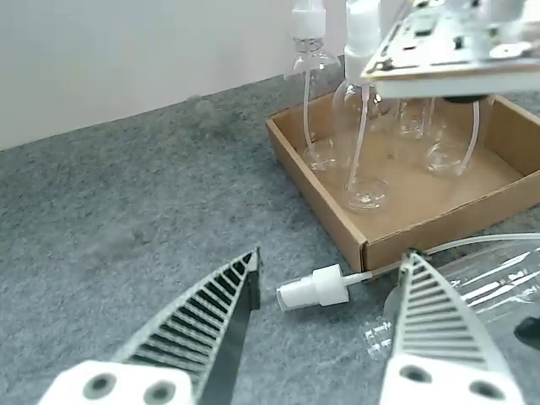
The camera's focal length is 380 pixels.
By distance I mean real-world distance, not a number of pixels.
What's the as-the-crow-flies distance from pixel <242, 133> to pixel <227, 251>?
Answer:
Around 14.5 centimeters.
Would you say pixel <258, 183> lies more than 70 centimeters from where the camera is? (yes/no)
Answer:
No.
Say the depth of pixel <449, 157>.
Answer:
Around 29.8 centimeters.
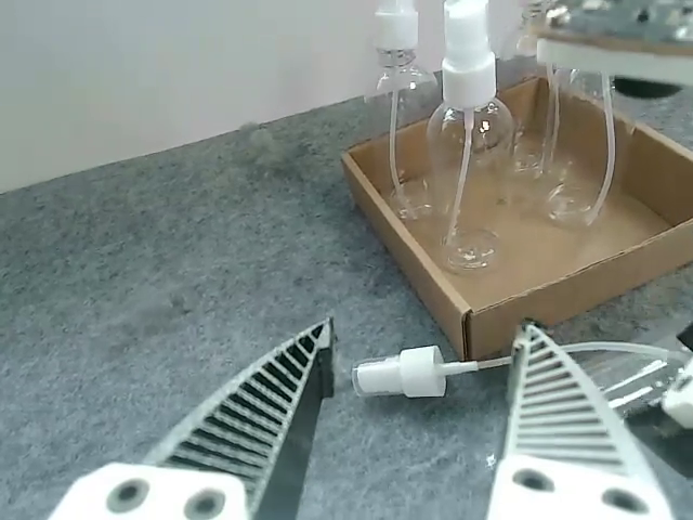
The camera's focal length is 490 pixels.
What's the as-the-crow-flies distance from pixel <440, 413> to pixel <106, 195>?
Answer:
Around 33.1 centimeters.
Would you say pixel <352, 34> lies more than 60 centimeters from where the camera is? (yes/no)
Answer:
No.
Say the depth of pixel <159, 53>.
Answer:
Around 39.2 centimeters.
